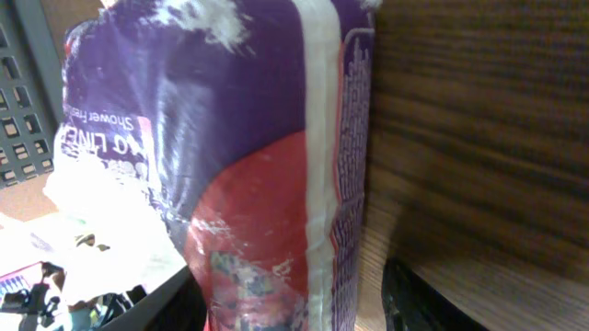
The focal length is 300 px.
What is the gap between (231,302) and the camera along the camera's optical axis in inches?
2.77

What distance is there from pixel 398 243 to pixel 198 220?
6.3cm

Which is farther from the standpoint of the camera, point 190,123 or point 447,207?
point 447,207

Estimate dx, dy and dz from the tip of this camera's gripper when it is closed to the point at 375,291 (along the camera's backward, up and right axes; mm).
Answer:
(-13, -11, 31)

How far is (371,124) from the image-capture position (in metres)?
0.089

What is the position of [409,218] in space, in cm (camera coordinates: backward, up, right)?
(-8.9, -1.6, 3.5)

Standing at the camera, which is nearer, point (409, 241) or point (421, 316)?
point (421, 316)

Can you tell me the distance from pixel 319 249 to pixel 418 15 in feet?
0.198

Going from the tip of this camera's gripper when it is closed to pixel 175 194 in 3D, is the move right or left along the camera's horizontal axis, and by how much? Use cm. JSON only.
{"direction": "left", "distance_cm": 2.5}

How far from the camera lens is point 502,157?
67mm

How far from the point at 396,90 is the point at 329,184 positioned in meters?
0.034

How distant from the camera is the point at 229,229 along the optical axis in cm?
6.3

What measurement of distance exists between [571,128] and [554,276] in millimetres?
34

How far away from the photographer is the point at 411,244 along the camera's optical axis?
0.298 ft

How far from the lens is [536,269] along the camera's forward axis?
6.8 cm

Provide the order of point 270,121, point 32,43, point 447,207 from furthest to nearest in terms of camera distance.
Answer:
point 32,43 → point 447,207 → point 270,121

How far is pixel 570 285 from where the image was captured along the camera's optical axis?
2.54 inches

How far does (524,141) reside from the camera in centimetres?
6.3

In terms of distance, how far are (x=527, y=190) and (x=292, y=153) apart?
53 mm

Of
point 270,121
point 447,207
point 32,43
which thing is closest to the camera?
point 270,121

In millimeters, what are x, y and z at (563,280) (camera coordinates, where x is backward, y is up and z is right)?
(-65, -26, 60)

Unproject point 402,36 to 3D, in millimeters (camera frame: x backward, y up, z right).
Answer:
(-75, 32, 28)

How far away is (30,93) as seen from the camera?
0.391m

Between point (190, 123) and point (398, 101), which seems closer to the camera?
point (190, 123)

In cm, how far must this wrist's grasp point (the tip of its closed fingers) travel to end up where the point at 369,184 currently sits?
3.8

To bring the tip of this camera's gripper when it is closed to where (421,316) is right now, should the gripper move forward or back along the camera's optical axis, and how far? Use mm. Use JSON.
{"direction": "back", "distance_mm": 29}
